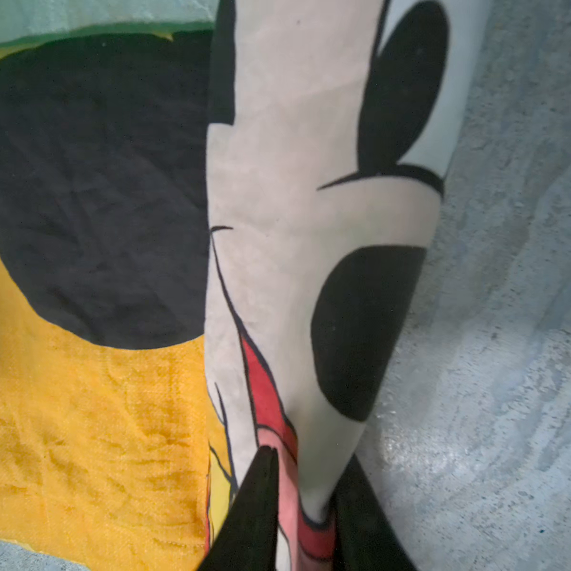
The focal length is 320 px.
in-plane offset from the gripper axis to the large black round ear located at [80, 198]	left: 0.107 m, then up: 0.052 m
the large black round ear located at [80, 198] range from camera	0.158 m
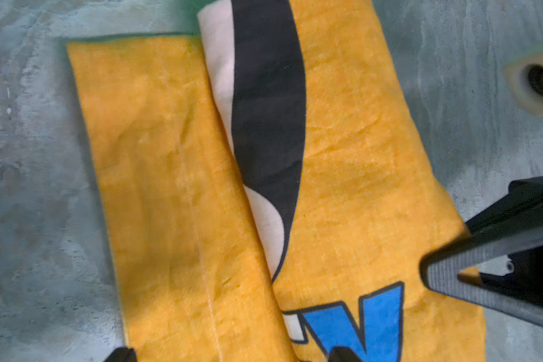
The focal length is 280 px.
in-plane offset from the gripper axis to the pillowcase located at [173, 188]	left: 0.032 m, then up: 0.023 m
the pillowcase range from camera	0.152 m
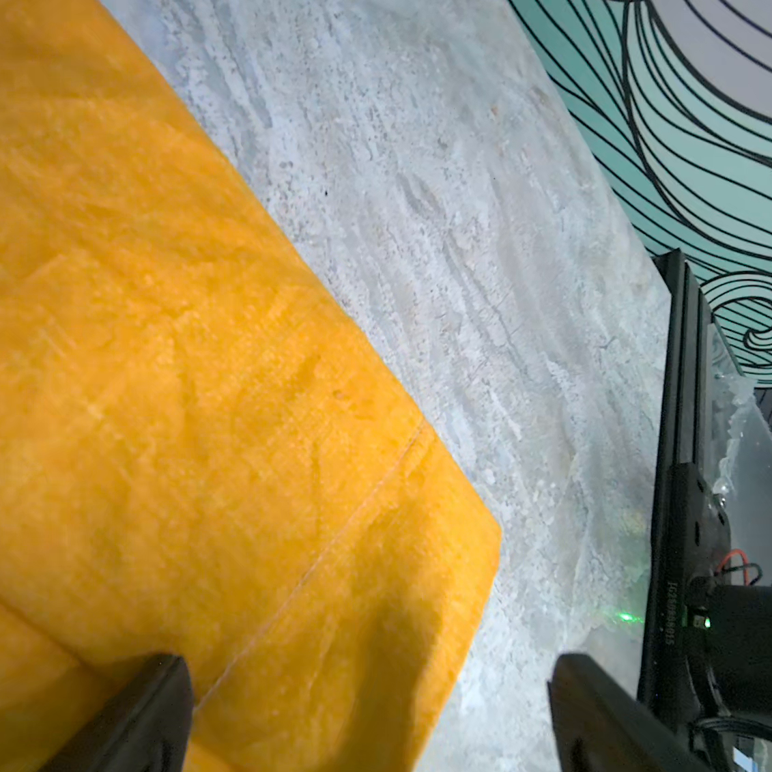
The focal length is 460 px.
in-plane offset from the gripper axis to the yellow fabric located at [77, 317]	left: 0.061 m, then up: 0.061 m
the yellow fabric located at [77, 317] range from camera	0.095 m
